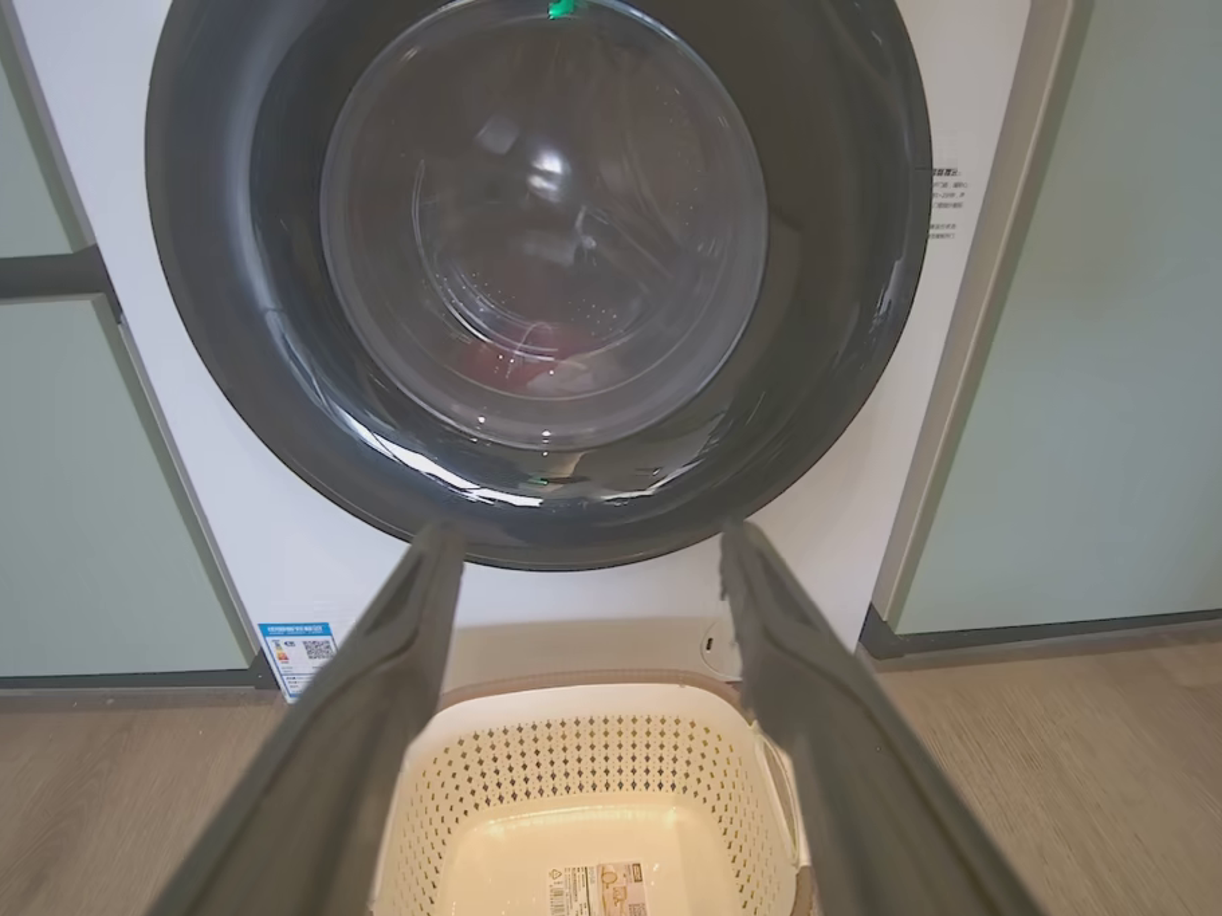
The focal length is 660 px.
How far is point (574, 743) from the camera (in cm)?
58.7
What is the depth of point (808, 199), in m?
0.422
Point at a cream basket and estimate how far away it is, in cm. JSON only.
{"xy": [569, 775], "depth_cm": 59.9}
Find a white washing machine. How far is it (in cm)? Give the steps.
Pixel: (534, 256)
Edges: (130, 340), (943, 340)
Size in the image = 943 - 130 = 813 px
Physical size ≈ 59.5 cm
Depth = focal length · physical size / size in the image = 660 · 59.5 / 813 = 48.3 cm
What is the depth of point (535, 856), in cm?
57.1
